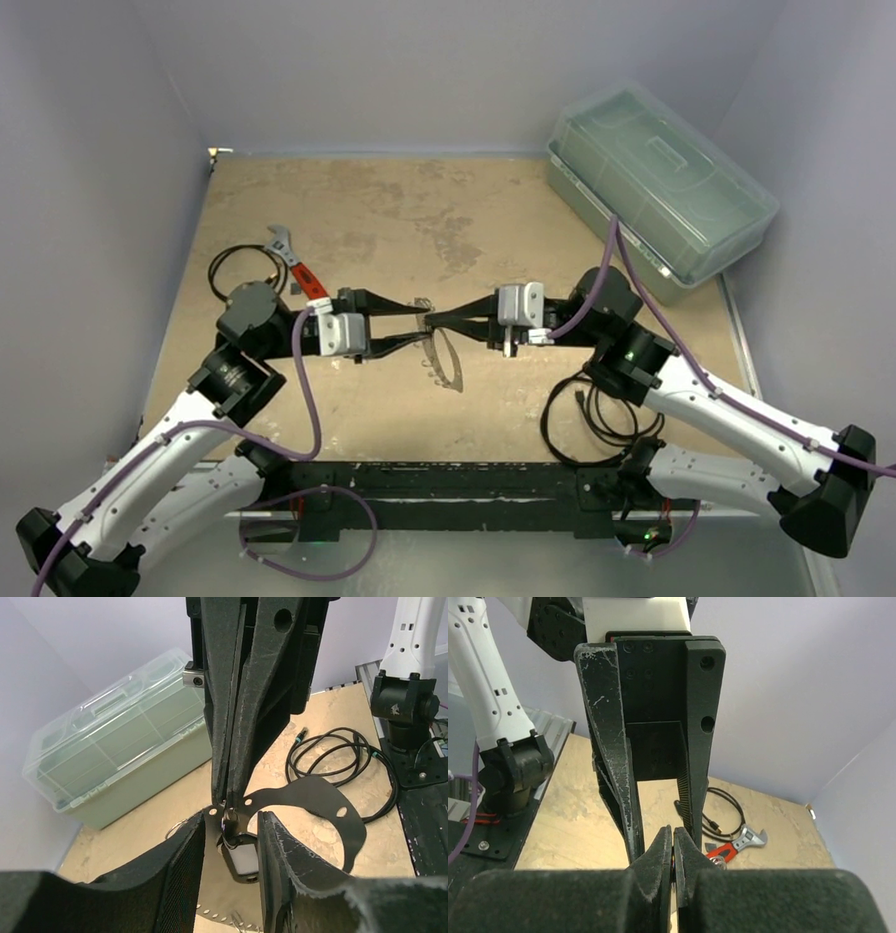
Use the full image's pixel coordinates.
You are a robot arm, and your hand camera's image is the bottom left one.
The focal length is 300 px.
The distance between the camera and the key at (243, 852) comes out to 5.6 inches.
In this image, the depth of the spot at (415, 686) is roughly 15.2 inches.
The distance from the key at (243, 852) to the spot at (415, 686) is 14.9 inches.
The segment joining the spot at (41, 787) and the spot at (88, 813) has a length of 4.1 inches.
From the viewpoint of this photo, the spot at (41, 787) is 24.5 inches away.
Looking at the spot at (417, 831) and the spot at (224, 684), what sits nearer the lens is the spot at (224, 684).
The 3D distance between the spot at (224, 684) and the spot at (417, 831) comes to 16.2 inches.
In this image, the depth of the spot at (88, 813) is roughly 26.6 inches.
